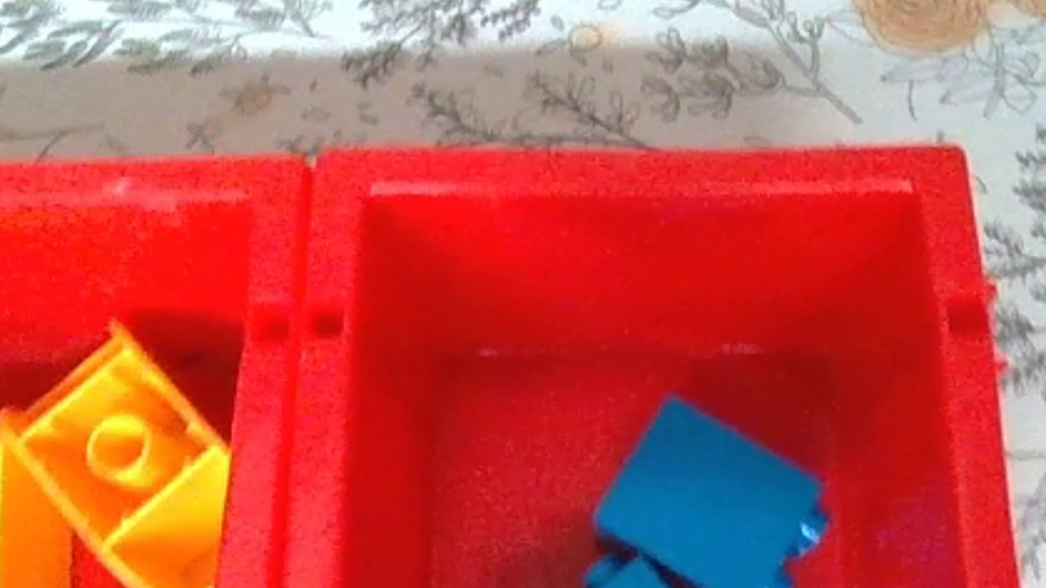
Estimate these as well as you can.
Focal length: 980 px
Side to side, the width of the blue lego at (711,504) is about 4 centimeters.
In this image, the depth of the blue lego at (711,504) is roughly 20 centimeters.
